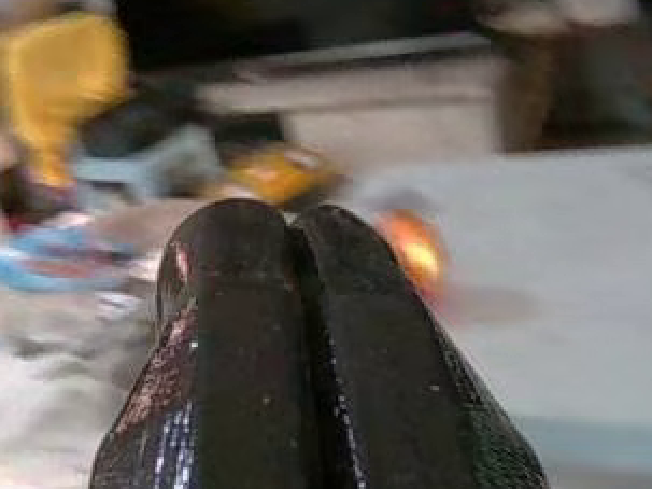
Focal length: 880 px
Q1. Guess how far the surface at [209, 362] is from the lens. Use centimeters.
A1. 6.5

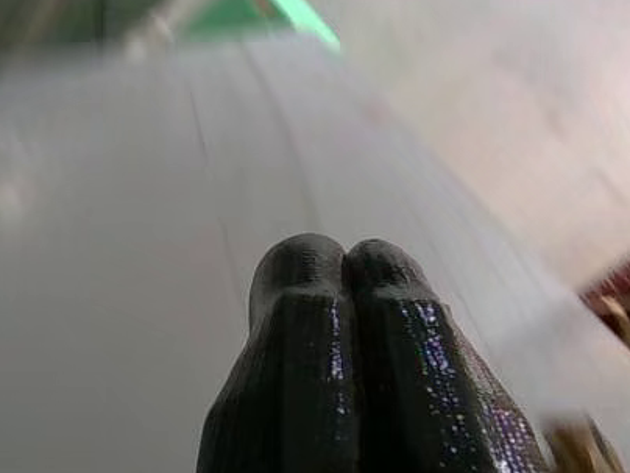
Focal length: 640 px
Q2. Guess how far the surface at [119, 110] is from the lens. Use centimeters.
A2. 27.6

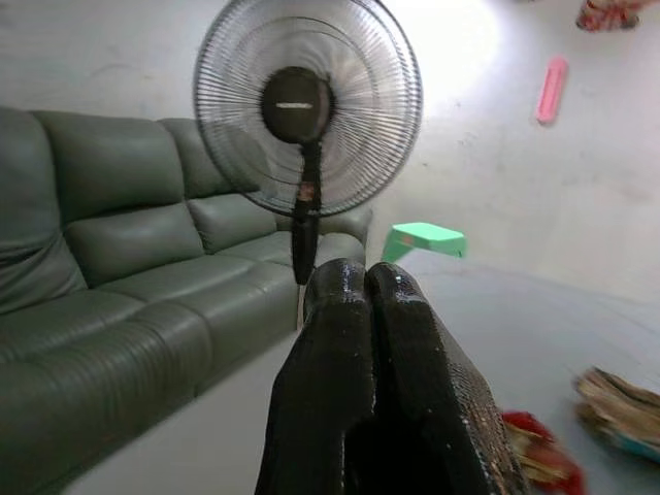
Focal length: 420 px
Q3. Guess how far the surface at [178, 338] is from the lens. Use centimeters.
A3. 101.9

